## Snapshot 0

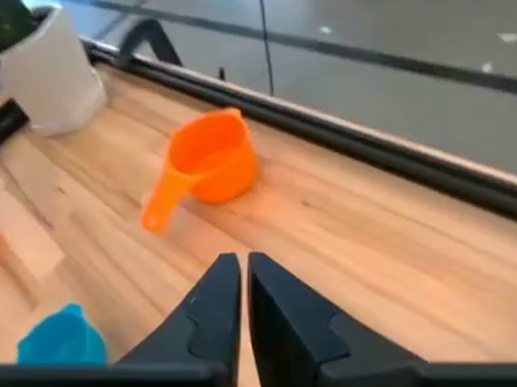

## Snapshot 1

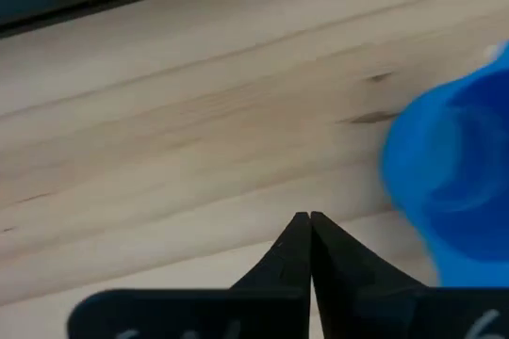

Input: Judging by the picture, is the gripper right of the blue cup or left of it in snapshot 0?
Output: right
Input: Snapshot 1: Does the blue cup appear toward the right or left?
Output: right
